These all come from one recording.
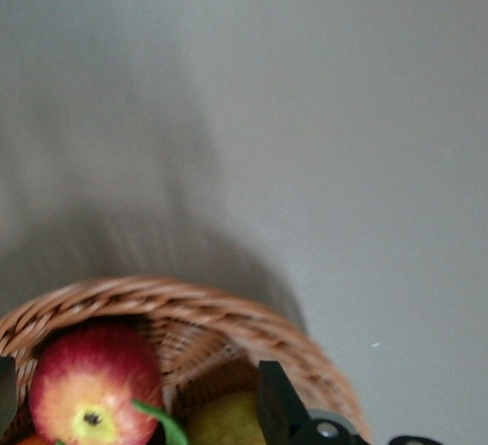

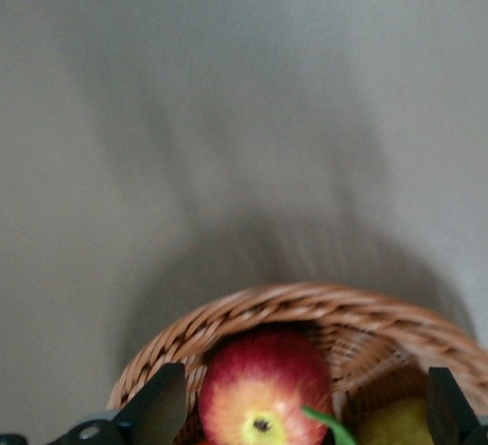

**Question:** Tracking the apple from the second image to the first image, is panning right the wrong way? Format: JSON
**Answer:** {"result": "yes"}

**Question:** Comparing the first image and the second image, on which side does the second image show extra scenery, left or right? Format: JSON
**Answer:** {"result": "left"}

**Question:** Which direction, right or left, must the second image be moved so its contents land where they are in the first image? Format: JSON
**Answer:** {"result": "left"}

